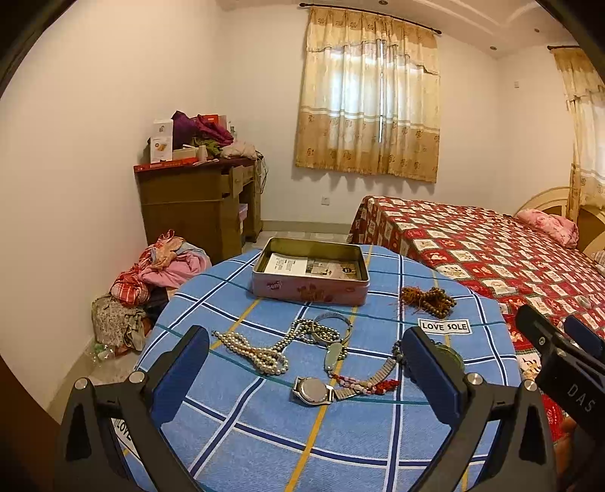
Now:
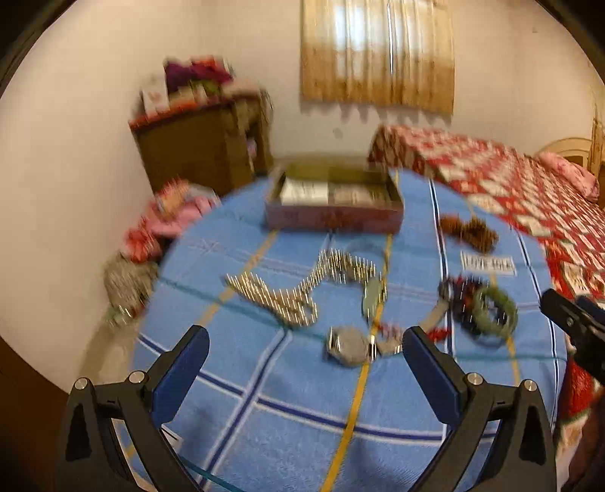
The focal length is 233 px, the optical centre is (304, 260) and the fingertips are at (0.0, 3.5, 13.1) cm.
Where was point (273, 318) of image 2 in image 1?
[251, 366]
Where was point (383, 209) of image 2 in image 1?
[350, 284]
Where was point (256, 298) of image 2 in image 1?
[239, 350]
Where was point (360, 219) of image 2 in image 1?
[330, 292]
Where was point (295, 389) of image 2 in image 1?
[266, 419]
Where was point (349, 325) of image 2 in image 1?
[312, 375]
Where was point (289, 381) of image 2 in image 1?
[261, 413]
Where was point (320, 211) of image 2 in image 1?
[298, 284]
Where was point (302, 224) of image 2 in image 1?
[281, 294]
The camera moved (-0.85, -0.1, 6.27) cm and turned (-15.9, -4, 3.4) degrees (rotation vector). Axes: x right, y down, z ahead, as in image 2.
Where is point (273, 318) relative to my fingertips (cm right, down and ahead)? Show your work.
Same point in image 1: (251, 366)
Lens distortion: too large to triangulate
Depth ≈ 22.0 cm
Right of the camera ≈ -3.1 cm
Down from the camera ≈ 5.6 cm
Offset = (right, down, depth) - fingertips = (-3.1, 5.6, 22.0) - (0.0, 3.5, 13.1) = (-3.1, 2.1, 8.9) cm
Is that point where the fingertips would close? no
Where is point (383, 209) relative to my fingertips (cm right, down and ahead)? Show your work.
Same point in image 1: (350, 284)
Lens distortion: too large to triangulate
Depth ≈ 29.4 cm
Right of the camera ≈ 10.6 cm
Down from the camera ≈ -6.9 cm
Offset = (right, down, depth) - fingertips = (10.6, -6.9, 29.4) - (0.0, 3.5, 13.1) = (10.6, -10.4, 16.3) cm
Is that point where the fingertips would close? no
